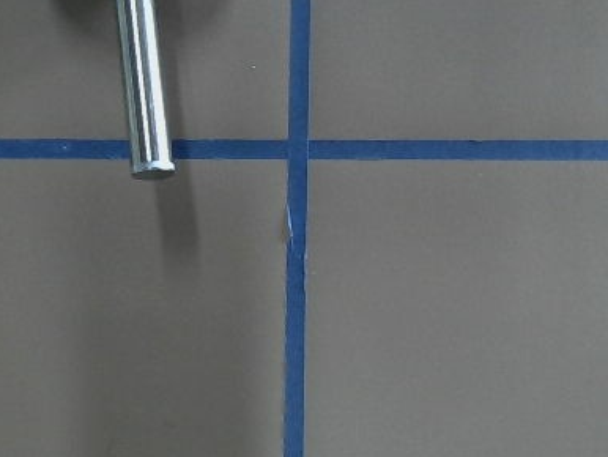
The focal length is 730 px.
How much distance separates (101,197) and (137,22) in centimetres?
9.5

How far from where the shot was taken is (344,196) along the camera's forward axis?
363 millimetres

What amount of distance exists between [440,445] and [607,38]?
0.22 m

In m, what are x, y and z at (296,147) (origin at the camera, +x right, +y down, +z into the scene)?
(-0.003, -0.041, 0.365)

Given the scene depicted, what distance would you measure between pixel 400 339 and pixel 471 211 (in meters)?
0.07

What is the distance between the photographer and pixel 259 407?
36.3 centimetres

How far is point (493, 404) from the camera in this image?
0.35 meters

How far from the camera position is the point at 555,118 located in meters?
0.36

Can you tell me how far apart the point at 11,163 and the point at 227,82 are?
4.64 inches

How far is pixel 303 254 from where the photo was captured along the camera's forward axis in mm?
363

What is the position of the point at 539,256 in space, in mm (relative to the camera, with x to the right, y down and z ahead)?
(116, 14, 356)

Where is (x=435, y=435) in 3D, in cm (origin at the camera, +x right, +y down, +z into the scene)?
(6.5, 10.2, 35.6)

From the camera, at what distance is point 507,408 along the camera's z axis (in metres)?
0.35

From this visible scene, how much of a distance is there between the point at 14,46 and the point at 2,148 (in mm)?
53

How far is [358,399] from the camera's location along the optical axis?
0.36m

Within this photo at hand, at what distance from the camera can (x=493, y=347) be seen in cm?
35.6

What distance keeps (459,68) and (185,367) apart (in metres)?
0.20

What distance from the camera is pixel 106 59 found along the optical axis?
0.37m
